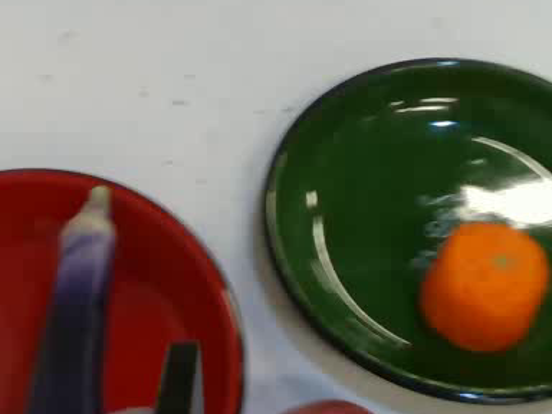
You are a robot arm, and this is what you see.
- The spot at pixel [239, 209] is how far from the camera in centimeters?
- approx. 53.0 cm
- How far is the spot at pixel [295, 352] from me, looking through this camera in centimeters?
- approx. 47.9 cm
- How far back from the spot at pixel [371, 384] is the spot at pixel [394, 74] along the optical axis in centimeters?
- approx. 7.8 cm
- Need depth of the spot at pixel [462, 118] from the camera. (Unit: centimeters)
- approx. 55.5 cm
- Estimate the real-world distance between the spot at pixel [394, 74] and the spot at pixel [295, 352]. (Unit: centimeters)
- approx. 18.8 cm
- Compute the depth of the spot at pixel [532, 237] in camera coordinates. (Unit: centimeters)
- approx. 51.3 cm
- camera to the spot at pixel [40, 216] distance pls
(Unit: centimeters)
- approx. 51.2 cm
